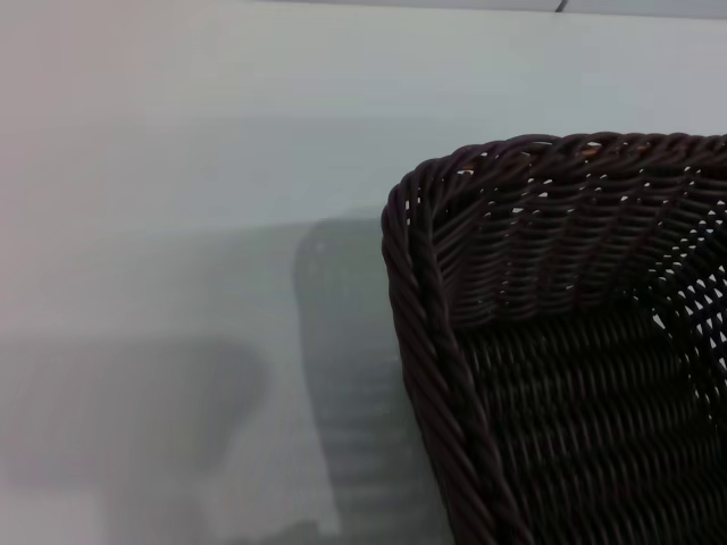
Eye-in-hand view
Q: Guess how far the pale table near (172, 170) is from the lens.
A) 0.188 metres B) 0.318 metres
A: B
Q: Of pixel (306, 307) and pixel (174, 72), which has the smaller depth?
A) pixel (174, 72) B) pixel (306, 307)
A: B
Q: i need the depth for pixel (206, 380)
A) 0.274 metres B) 0.128 metres
A: A
Q: From where this photo was taken, how far away is pixel (264, 245)?
A) 0.542 metres B) 0.311 metres
A: B
Q: If I'm looking through this camera, how far away is pixel (432, 391)?
A) 0.094 metres B) 0.134 metres C) 0.190 metres D) 0.066 metres
A: C
Q: Looking at this photo, what's the depth of pixel (283, 308)?
A) 0.171 metres B) 0.098 metres C) 0.298 metres
A: C
Q: distance from camera to pixel (578, 370)?
A) 0.308 metres B) 0.481 metres C) 0.126 metres D) 0.197 metres
A: A
